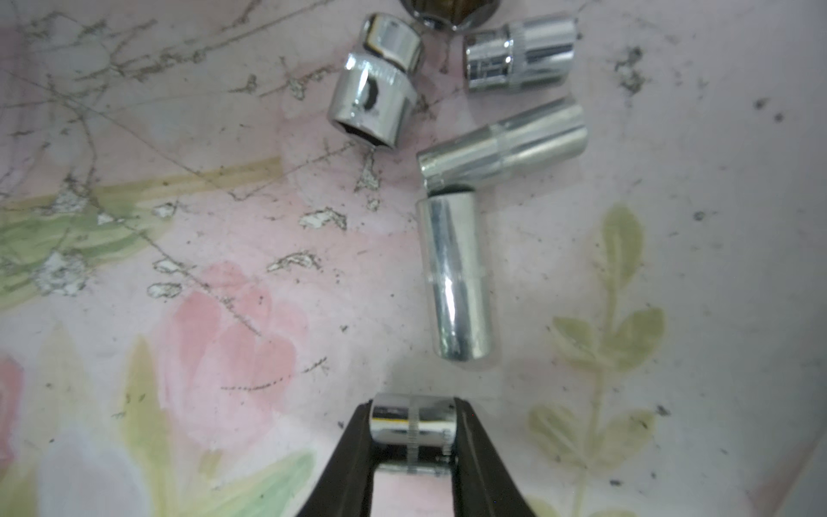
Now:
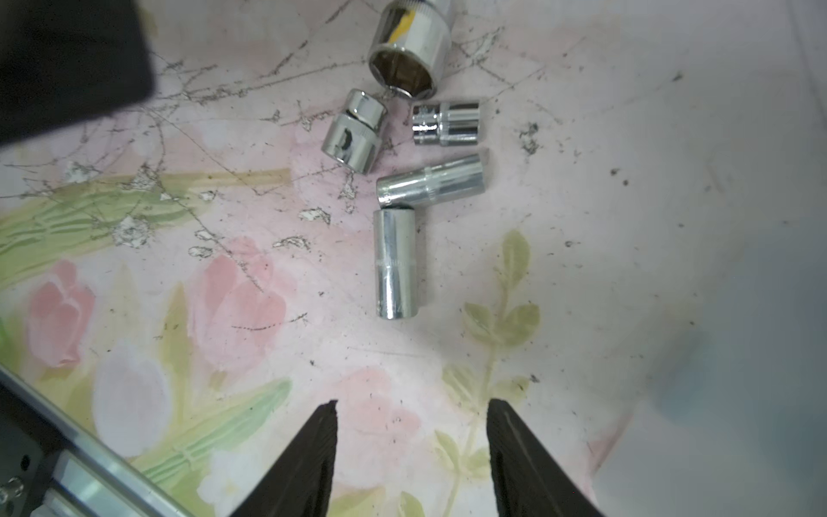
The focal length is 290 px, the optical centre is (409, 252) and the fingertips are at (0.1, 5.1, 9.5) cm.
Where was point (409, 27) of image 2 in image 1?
out of view
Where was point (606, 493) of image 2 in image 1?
out of view
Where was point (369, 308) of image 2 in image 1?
[417, 340]
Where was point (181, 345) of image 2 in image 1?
[153, 422]
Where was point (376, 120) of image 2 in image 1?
[411, 58]
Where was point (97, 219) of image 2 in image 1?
[12, 262]
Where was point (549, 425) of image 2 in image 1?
[688, 472]
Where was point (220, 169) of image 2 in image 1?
[178, 170]
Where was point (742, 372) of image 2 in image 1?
out of view
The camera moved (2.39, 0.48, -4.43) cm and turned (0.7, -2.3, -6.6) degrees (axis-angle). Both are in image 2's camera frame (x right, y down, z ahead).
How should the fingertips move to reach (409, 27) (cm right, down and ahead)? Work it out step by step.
Match in image 1: out of view, so can't triangulate
Estimated depth ≈ 11.0 cm
Right of the camera ≈ 0.0 cm
Down from the camera ≈ -8.0 cm
Offset = (right, down, depth) - fingertips = (0.0, -8.0, 11.0) - (0.1, 5.1, 9.5) = (-0.1, -13.1, 1.5) cm
If I closed now, would that point be between the fingertips? no
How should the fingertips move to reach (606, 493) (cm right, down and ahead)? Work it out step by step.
Match in image 1: out of view, so can't triangulate
Estimated depth ≈ 13.4 cm
Right of the camera ≈ 9.1 cm
Down from the camera ≈ 10.4 cm
Offset = (right, down, depth) - fingertips = (9.1, 10.4, 13.4) - (0.1, 5.1, 9.5) = (9.0, 5.3, 3.9) cm
If I closed now, would that point be between the fingertips? no
